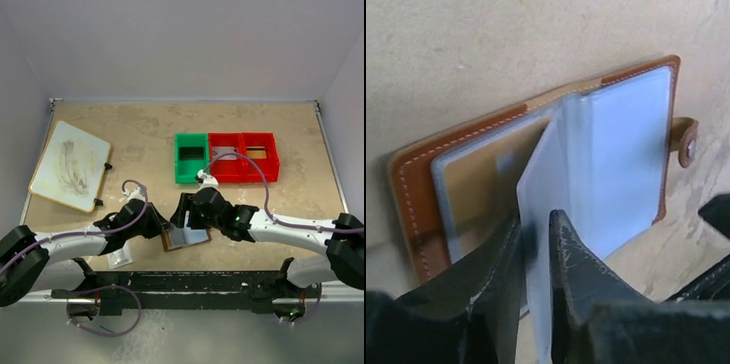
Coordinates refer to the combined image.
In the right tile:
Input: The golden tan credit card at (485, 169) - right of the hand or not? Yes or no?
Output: no
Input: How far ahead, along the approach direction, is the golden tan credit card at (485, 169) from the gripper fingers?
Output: 15 mm
